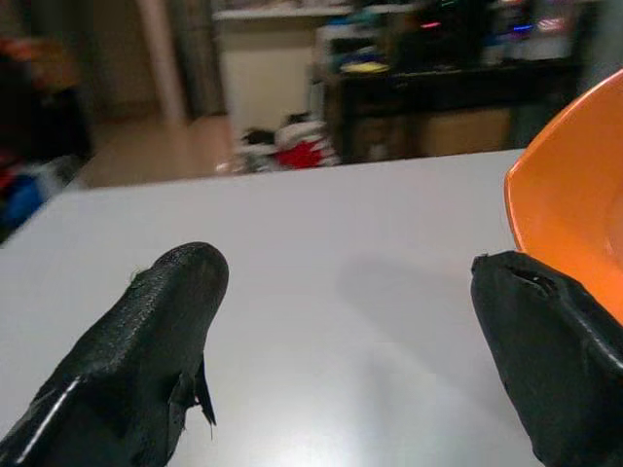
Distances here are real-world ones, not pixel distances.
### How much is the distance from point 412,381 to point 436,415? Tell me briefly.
Straight line: 2.6 centimeters.

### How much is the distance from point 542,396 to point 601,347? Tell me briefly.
Straight line: 1.8 centimeters.

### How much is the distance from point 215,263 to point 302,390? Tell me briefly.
Straight line: 18.8 centimeters.

